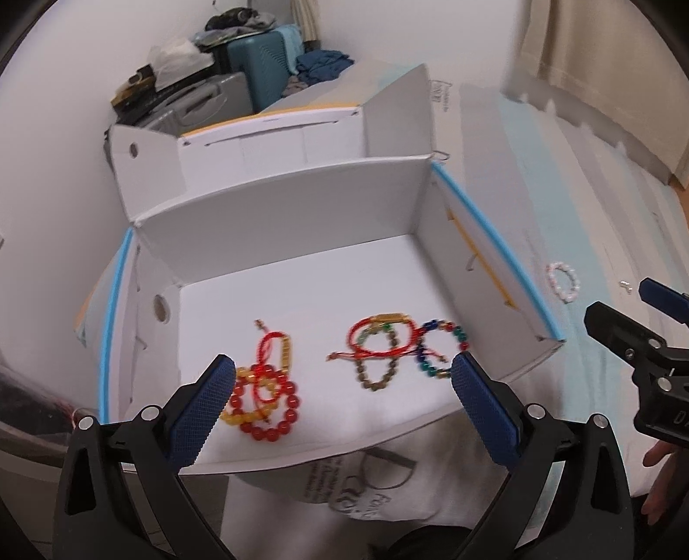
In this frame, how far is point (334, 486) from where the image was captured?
0.202 meters

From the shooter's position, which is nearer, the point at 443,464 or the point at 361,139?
the point at 443,464

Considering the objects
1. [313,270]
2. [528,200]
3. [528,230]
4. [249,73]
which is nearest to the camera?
[313,270]

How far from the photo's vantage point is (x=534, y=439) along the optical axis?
0.050m

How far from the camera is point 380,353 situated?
251 mm

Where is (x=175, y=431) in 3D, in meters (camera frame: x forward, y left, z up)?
(0.058, 0.049, -0.044)

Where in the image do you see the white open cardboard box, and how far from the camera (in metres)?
(279,207), 0.268 metres

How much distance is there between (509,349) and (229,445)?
0.280m

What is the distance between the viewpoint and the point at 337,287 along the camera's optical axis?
0.309 m

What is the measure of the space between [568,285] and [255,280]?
45.2 cm

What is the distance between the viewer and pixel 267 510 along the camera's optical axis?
0.184m

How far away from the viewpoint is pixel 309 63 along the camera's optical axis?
0.801 metres

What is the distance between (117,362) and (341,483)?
0.741 feet

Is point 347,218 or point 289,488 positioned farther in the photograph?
point 347,218

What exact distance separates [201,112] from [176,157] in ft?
1.043

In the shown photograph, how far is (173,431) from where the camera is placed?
0.057 m

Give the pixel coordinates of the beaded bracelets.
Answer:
(380, 352)

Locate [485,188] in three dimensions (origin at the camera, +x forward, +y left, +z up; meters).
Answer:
(0.439, -0.267, 0.175)

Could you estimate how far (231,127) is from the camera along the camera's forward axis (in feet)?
1.262
